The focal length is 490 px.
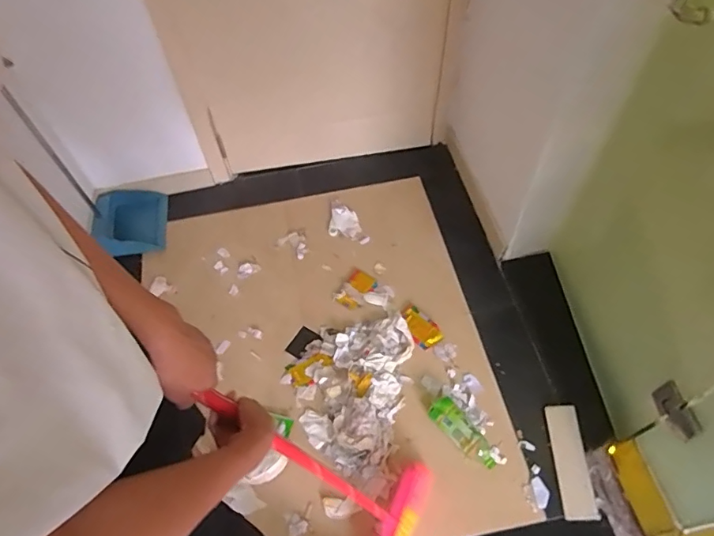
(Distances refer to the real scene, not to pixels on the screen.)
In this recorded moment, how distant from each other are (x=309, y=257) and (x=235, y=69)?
65.9 cm

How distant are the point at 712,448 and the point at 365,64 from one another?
4.474 feet

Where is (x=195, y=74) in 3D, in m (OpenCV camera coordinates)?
(-0.522, -0.623, 1.582)

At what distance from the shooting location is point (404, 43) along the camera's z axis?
1512 millimetres

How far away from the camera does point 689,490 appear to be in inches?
42.13

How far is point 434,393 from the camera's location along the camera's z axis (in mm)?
1322

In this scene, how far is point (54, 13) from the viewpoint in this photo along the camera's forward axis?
4.065ft

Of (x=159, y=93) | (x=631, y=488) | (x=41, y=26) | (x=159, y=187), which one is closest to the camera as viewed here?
(x=631, y=488)

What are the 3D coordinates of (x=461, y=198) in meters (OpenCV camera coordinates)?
(0.352, -0.234, 1.675)

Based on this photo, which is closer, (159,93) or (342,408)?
(342,408)

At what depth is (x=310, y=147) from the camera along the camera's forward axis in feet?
5.644

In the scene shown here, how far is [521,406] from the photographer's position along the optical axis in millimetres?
1291

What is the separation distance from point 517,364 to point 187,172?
121.3 centimetres

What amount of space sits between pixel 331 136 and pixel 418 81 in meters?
0.337

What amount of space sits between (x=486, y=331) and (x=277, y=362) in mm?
603

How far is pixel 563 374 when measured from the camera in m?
1.322

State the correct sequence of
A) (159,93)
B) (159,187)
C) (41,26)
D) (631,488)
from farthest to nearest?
1. (159,187)
2. (159,93)
3. (41,26)
4. (631,488)

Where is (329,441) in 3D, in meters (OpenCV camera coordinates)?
(-0.071, 0.444, 1.256)

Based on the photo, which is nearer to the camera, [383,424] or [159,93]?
[383,424]

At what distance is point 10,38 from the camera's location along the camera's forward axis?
1.262 metres

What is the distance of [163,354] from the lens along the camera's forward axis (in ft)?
1.527

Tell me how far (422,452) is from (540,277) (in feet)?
2.022
